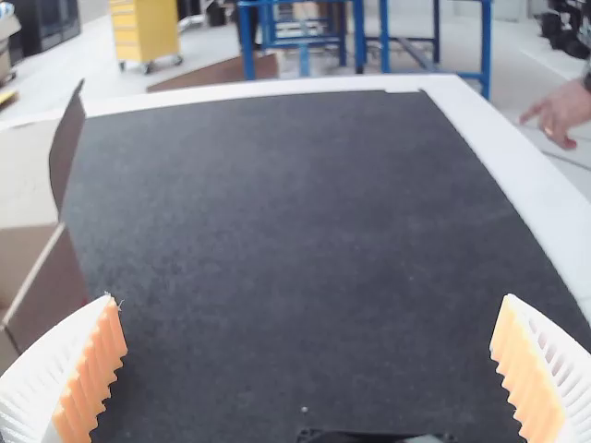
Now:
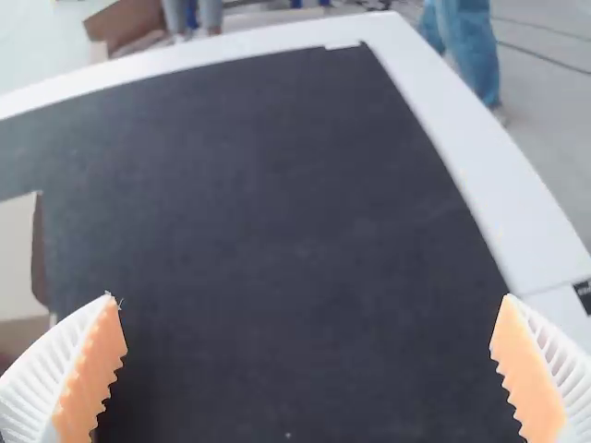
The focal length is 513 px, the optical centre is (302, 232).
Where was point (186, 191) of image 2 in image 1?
[230, 184]
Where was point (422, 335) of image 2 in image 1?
[469, 316]
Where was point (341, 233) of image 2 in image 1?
[387, 224]
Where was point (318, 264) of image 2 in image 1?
[360, 247]
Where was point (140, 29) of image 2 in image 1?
hidden
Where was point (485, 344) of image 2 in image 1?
hidden
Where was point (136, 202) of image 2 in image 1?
[177, 189]
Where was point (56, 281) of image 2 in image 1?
[78, 243]
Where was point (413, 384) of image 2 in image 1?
[457, 361]
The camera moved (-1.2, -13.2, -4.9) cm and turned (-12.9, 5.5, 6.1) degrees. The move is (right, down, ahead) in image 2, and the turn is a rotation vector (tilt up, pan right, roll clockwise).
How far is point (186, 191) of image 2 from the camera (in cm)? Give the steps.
Match in image 1: (230, 184)
Lens distortion: small
Without the rotation = (230, 184) rotated by (12.9, -5.5, -6.1) degrees = (163, 72)
Shift in y = 72 - 191 = -119 px
Pixels from centre = 72 - 232 = -160 px
Depth = (focal length · move down - pixels from centre · move ahead) / shift = (513 · (-13.2) - (-160) · (-4.9)) / (-119) = (-6771.6 - 784) / (-119) = -7555.6 / (-119) = 63.5 cm
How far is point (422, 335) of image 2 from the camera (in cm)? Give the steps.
Match in image 1: (469, 316)
Lens distortion: too large to triangulate
Depth ≈ 45.8 cm
